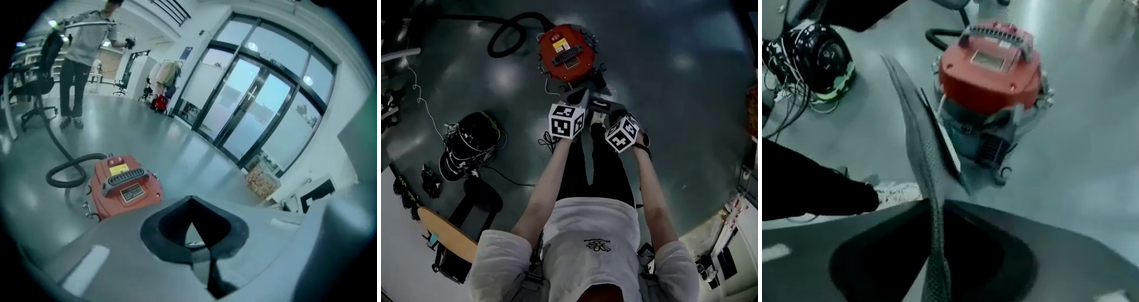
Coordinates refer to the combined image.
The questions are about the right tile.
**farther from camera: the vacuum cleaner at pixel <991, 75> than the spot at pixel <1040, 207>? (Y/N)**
N

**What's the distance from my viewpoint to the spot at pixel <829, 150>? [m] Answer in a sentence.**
Looking through the camera, the spot at pixel <829, 150> is about 0.641 meters away.

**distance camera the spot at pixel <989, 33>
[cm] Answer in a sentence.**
The z-distance from the camera to the spot at pixel <989, 33> is 26.9 centimeters.

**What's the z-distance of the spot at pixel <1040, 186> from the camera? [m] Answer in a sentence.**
The z-distance from the camera to the spot at pixel <1040, 186> is 0.591 meters.

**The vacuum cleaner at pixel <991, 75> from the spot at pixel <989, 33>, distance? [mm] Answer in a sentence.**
Taking depth into account, the vacuum cleaner at pixel <991, 75> and the spot at pixel <989, 33> are 93 millimeters apart.

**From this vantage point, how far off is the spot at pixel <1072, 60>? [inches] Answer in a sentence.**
The camera sees the spot at pixel <1072, 60> at a depth of 30.6 inches.

